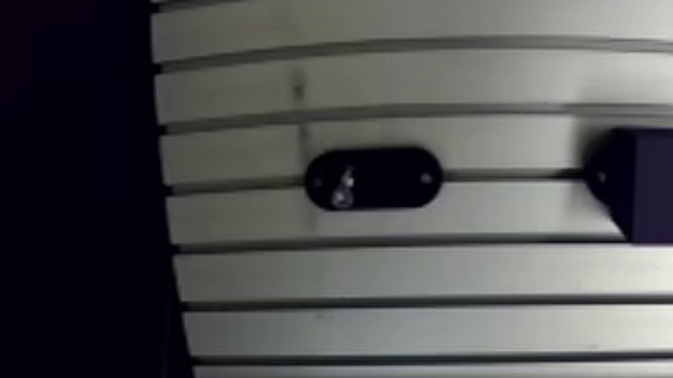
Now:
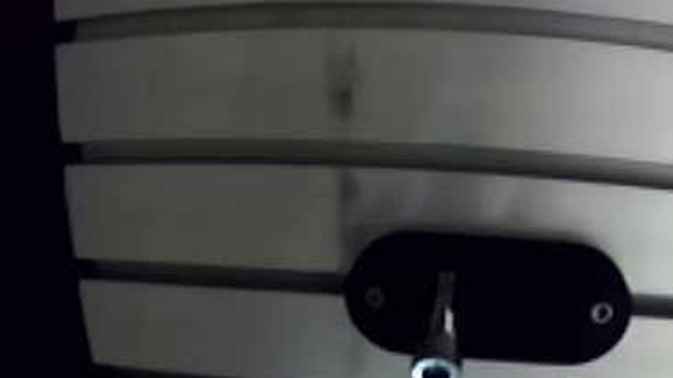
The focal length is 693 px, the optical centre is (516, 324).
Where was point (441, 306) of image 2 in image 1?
[348, 176]
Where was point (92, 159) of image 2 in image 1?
[173, 132]
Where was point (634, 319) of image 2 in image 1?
[448, 183]
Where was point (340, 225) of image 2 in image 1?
[301, 152]
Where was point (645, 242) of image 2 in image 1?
[448, 142]
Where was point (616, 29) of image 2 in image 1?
[422, 43]
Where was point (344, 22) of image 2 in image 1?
[298, 55]
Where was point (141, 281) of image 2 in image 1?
[200, 193]
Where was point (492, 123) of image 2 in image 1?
[368, 94]
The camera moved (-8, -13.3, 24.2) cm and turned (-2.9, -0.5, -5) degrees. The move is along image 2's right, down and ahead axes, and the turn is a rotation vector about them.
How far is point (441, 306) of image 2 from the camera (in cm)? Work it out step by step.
In image 1: (348, 176)
Lens distortion: too large to triangulate
Estimated depth ~ 22.8 cm
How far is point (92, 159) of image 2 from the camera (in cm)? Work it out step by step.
In image 1: (173, 132)
Lens distortion: too large to triangulate
Estimated depth ~ 23.6 cm
